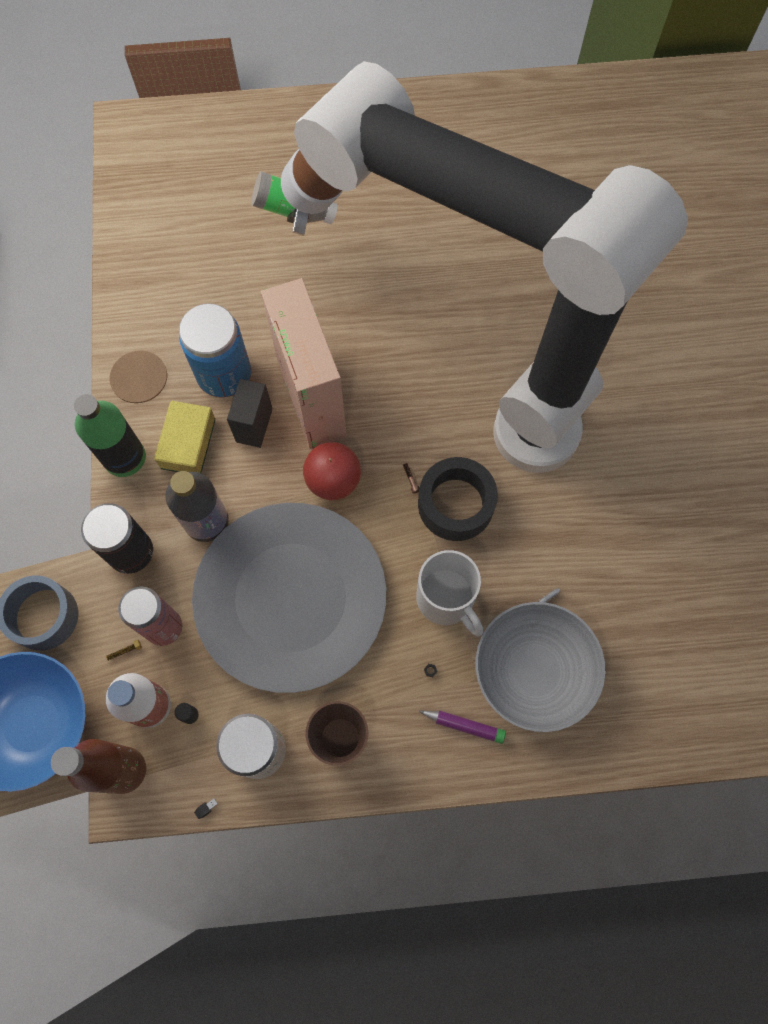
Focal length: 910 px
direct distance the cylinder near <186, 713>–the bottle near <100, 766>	0.16 m
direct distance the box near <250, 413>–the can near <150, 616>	0.32 m
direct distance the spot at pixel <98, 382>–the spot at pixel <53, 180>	1.27 m
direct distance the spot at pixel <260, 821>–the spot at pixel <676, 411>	0.83 m
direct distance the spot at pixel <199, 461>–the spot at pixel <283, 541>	0.17 m
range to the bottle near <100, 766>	1.04 m
